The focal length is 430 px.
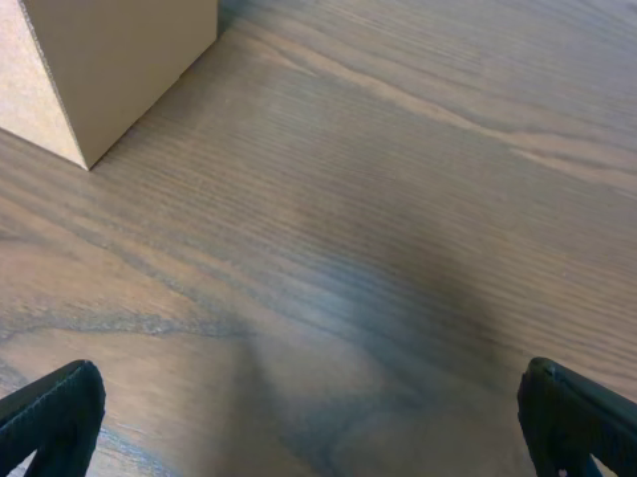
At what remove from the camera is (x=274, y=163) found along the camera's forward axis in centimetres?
24.6

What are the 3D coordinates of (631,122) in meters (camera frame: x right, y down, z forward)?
(0.240, -0.089, 0.334)

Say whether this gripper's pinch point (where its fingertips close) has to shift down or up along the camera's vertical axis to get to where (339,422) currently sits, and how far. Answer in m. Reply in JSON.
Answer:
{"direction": "down", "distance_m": 0.044}

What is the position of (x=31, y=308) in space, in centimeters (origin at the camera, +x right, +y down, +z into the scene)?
(-12.4, 3.0, 18.1)

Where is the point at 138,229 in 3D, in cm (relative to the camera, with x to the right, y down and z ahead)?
(-8.8, -0.4, 20.9)

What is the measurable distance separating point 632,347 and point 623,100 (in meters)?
0.22

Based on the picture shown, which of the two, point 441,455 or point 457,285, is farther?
point 457,285

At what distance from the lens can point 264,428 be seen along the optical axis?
17.6 centimetres

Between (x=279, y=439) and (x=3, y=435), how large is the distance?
0.404 ft

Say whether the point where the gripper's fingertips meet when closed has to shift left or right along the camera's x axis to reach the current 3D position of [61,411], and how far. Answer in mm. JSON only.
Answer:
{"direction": "left", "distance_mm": 47}

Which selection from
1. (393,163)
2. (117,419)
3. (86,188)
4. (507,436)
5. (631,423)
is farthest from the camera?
(393,163)

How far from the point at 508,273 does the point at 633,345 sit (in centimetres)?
7.4

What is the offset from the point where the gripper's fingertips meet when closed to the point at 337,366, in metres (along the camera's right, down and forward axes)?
(0.011, 0.023, 0.100)

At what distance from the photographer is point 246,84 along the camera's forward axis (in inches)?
10.83

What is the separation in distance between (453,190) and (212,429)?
0.615 ft

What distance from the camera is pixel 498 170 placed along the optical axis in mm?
280

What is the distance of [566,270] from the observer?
24.9 centimetres

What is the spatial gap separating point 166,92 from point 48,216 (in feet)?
0.34

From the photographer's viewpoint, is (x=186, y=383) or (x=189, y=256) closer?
(x=186, y=383)

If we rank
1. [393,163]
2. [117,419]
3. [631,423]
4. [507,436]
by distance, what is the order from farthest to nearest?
[393,163]
[507,436]
[117,419]
[631,423]

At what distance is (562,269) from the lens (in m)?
0.25

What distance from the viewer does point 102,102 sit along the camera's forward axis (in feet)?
0.68

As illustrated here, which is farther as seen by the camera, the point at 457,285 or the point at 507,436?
the point at 457,285

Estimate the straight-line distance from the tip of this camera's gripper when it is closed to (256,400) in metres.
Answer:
0.10

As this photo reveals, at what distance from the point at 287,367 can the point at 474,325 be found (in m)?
0.10

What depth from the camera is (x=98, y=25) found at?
0.596 ft

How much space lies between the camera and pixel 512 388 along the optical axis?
20.6 centimetres
